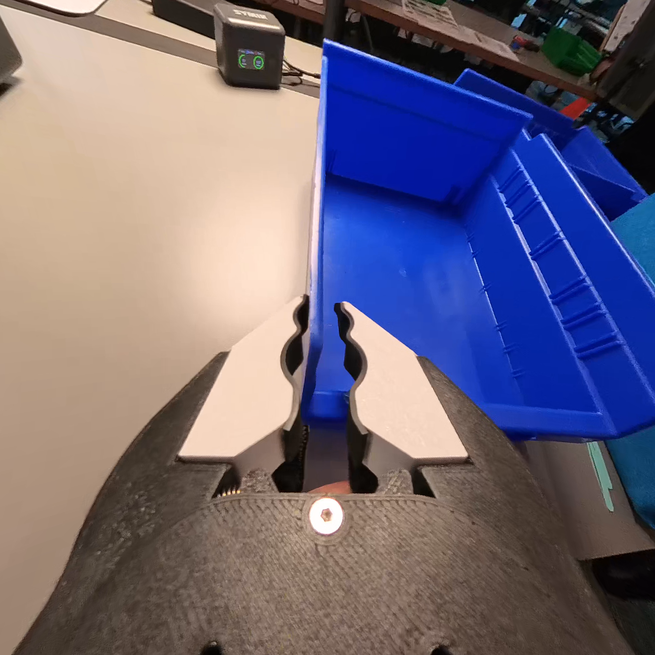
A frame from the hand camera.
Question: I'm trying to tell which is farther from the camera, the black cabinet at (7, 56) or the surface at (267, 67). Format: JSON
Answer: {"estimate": "surface at (267, 67)"}

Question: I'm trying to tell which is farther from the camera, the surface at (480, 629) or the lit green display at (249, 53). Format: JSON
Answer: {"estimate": "lit green display at (249, 53)"}

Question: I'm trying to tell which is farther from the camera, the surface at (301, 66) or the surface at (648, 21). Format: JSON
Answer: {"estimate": "surface at (648, 21)"}

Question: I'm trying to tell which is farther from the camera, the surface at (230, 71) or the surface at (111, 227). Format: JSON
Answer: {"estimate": "surface at (230, 71)"}

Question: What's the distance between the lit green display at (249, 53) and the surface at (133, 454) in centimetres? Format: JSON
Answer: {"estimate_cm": 44.9}

